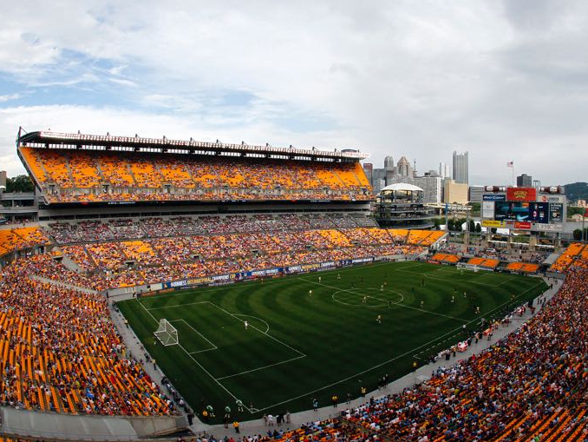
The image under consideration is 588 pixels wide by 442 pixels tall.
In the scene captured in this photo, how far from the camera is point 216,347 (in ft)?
119

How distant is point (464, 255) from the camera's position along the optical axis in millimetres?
74568

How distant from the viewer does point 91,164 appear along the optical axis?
72.1 metres

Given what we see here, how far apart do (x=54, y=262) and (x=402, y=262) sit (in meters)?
48.8

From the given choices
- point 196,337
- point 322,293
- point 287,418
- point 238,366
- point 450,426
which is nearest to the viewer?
point 450,426

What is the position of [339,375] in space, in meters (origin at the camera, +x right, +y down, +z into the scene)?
(2.99, 10.10, 30.78)

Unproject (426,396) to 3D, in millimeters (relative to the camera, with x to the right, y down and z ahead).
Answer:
(7139, 9448, 25186)

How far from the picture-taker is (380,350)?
35.0 m

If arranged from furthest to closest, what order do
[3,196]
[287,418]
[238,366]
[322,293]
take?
[3,196] → [322,293] → [238,366] → [287,418]

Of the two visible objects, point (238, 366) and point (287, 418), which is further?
point (238, 366)

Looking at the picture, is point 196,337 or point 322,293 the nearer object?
point 196,337

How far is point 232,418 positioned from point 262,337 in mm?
12321

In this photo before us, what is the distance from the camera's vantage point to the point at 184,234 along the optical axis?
6983 centimetres

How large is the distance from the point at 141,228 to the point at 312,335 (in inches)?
1537

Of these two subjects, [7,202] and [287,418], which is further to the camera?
[7,202]

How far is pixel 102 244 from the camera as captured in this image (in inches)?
2438

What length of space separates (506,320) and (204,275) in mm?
34609

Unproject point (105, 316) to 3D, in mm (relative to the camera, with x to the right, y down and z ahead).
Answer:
(-16167, 8198, 41268)

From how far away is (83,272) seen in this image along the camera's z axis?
2133 inches

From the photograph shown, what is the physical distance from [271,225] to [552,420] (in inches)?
2412

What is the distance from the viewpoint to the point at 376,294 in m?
52.3

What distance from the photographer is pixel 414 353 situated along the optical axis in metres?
34.1

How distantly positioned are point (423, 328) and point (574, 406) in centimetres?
1895
